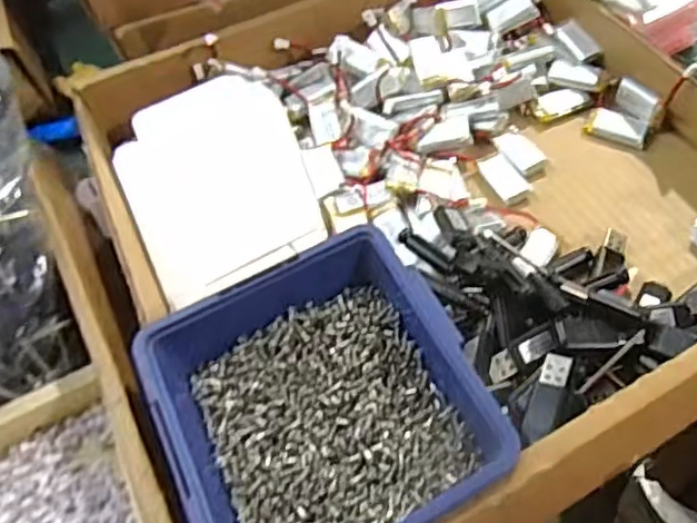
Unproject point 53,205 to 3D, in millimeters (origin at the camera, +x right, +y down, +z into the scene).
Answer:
(-157, -33, 417)

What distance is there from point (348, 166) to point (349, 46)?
97mm

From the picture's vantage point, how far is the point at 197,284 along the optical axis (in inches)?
15.65

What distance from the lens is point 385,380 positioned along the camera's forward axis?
327 millimetres

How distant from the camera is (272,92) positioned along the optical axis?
47.7cm

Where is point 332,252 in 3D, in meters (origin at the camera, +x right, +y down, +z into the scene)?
(-0.005, -0.005, 0.340)

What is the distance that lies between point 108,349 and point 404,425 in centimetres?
14.1

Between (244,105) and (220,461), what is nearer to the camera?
(220,461)

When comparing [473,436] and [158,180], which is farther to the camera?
[158,180]

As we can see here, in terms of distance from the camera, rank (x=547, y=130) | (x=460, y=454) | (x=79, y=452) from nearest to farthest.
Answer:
(x=460, y=454), (x=79, y=452), (x=547, y=130)

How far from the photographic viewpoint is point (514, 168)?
41.9cm

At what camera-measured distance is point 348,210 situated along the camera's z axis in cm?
40.8

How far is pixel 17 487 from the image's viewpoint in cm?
36.1

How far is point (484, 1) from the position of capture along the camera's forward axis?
48.8 cm

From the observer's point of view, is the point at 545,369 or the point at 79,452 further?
the point at 79,452

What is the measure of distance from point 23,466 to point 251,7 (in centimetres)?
34.4

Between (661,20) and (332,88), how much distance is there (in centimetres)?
23.7

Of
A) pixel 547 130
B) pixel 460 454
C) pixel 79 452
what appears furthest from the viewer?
pixel 547 130

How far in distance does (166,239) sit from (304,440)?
15.9cm

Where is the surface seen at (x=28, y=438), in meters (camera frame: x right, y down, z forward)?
(-0.148, 0.084, 0.374)

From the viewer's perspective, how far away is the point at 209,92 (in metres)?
0.480

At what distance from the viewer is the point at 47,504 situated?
35.2 centimetres

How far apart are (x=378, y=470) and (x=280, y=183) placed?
20.0 cm
